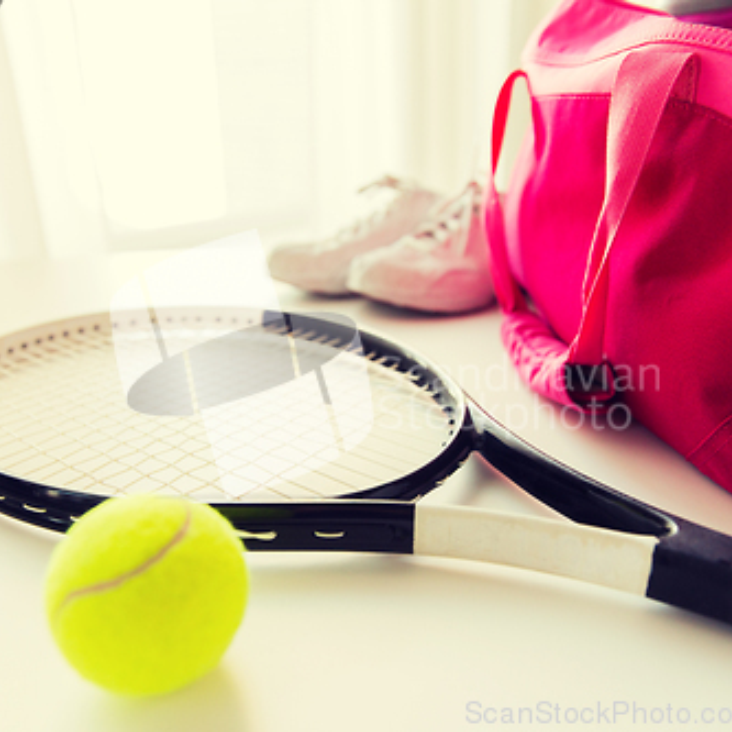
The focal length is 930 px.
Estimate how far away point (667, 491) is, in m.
0.437
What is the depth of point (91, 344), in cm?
56.9
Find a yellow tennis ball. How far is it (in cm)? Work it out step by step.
Location: (146, 594)
Opposite edges: (67, 658), (229, 526)
Span in pixels = √((229 − 67)² + (658 − 526)²) = 209 px
True span ≈ 7.1 cm
Depth = focal length × true span / span in pixels = 930 × 7.1 / 209 = 31.6 cm
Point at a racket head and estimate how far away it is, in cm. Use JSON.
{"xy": [104, 445], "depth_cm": 46.5}
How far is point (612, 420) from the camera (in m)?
0.499
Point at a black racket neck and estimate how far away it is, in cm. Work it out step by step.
Location: (563, 482)
Opposite edges: (473, 427), (667, 535)
Span in pixels = √((667 − 473)² + (535 − 427)²) = 222 px
True span ≈ 9.4 cm
Depth = focal length × true span / span in pixels = 930 × 9.4 / 222 = 39.4 cm
